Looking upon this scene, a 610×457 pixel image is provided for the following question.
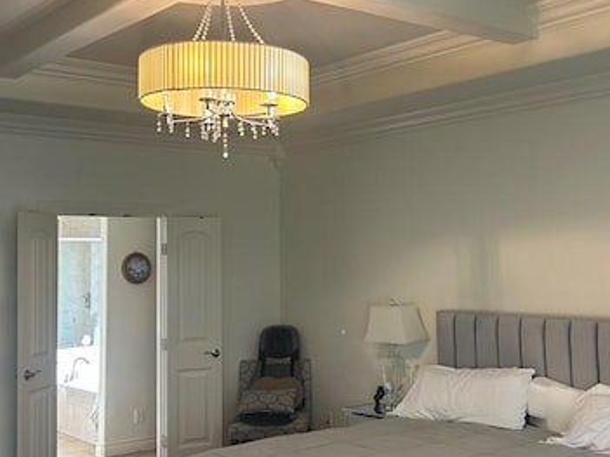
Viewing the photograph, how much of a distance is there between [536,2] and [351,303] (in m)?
2.96

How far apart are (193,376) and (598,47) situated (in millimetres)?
4079

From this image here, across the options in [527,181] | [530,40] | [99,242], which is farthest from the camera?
[99,242]

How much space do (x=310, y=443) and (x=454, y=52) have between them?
2440 millimetres

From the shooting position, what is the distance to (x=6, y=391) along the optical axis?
18.9ft

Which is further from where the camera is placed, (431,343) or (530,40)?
(431,343)

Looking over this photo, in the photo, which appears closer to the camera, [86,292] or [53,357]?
[53,357]

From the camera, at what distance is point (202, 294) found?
22.4ft

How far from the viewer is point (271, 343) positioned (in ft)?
22.9

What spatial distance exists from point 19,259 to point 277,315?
2.45 metres

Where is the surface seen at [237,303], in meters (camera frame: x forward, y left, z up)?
(7.08, 0.58, -0.64)

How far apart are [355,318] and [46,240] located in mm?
2423

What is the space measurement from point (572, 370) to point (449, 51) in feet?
6.69

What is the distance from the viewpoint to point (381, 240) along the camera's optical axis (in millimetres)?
6328

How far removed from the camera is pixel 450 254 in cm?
579

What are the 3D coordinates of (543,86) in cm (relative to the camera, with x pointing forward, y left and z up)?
(503, -145, 87)

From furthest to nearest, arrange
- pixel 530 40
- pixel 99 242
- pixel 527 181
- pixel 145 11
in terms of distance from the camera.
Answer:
1. pixel 99 242
2. pixel 527 181
3. pixel 530 40
4. pixel 145 11

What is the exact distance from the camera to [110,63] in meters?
5.53

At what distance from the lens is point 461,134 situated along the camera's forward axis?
5727 mm

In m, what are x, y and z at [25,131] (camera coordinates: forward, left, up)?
(5.88, 1.99, 0.69)

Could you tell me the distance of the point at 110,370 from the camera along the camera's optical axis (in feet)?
24.3

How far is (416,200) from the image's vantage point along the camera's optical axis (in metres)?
6.04

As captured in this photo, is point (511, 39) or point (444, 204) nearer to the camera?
point (511, 39)
